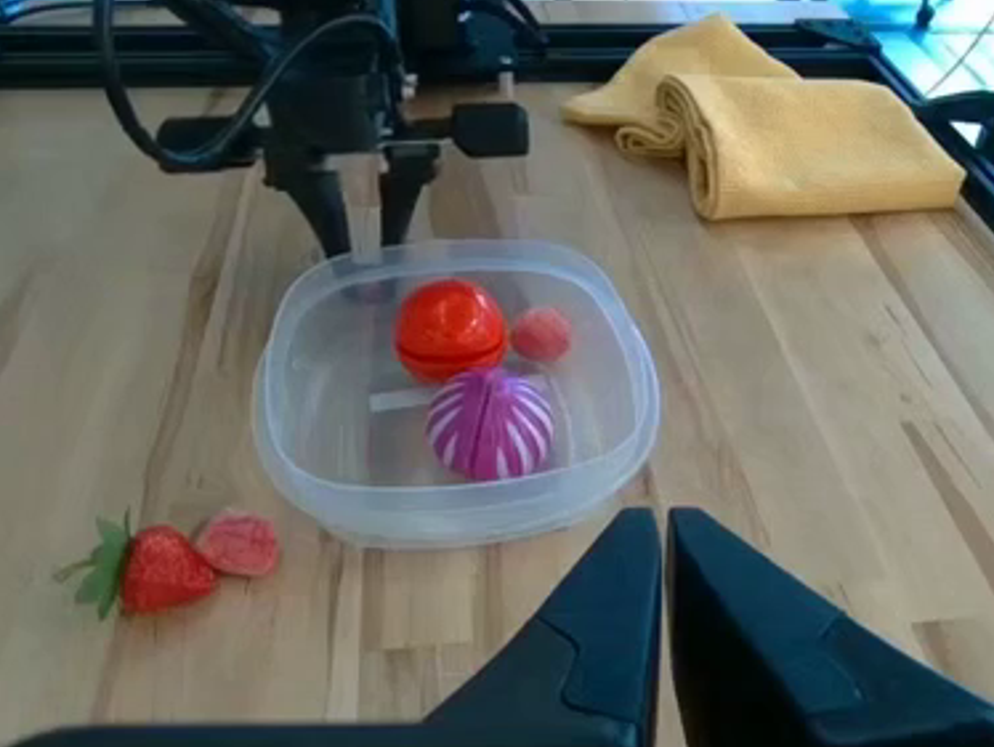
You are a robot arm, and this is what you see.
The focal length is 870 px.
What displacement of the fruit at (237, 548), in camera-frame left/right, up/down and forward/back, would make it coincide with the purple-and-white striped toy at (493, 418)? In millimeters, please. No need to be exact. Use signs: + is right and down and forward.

[100, -52, 38]

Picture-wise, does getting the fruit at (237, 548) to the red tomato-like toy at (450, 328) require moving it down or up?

up

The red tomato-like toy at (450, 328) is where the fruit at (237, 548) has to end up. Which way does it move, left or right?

right

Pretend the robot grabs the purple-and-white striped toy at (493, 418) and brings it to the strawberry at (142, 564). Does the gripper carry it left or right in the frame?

left

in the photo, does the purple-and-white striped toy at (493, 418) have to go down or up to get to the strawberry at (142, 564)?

down

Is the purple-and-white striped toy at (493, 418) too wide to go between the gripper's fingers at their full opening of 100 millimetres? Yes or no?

no

